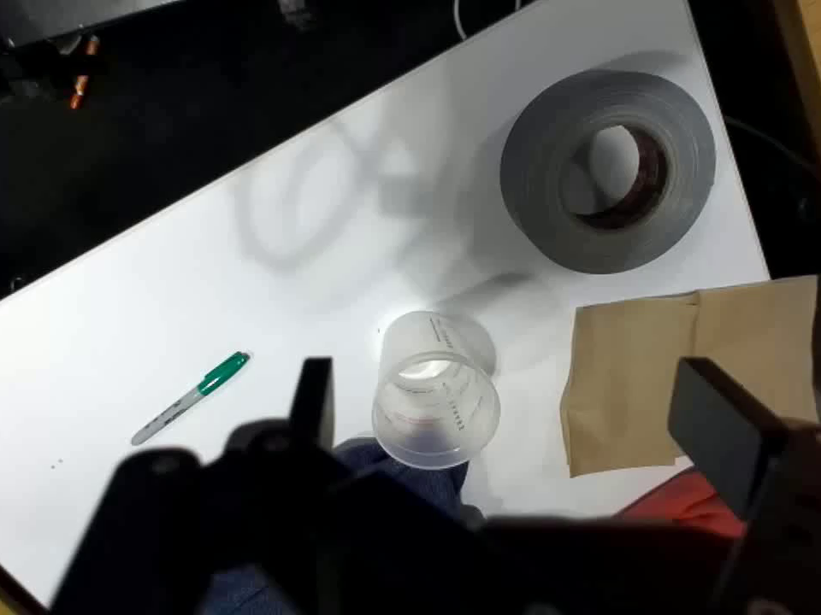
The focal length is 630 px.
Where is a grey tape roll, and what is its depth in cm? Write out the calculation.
Location: (537, 184)
Opposite edges: (537, 96), (680, 238)
Size in the image = √((680 - 537)² + (238 - 96)²) = 202 px
True size ≈ 16.7 cm
Depth = focal length · true size / size in the image = 630 · 16.7 / 202 = 52.1 cm
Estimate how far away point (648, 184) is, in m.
0.524
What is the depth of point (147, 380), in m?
0.554
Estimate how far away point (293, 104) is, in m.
1.254
